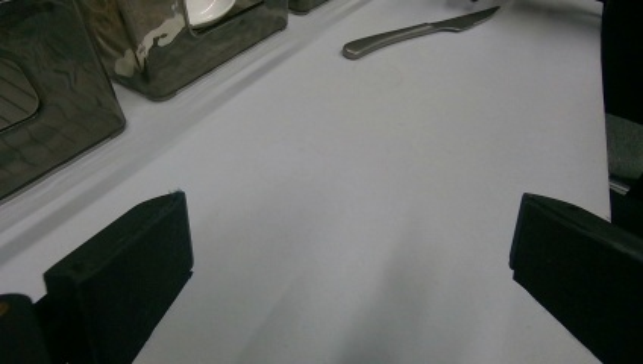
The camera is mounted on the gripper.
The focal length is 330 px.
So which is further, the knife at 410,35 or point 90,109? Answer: The knife at 410,35
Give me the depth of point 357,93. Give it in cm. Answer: 23.8 cm
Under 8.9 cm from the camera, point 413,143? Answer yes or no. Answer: No
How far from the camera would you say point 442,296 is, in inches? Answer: 5.6 in
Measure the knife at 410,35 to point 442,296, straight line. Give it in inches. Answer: 9.8 in
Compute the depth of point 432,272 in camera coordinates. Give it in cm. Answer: 14.9 cm
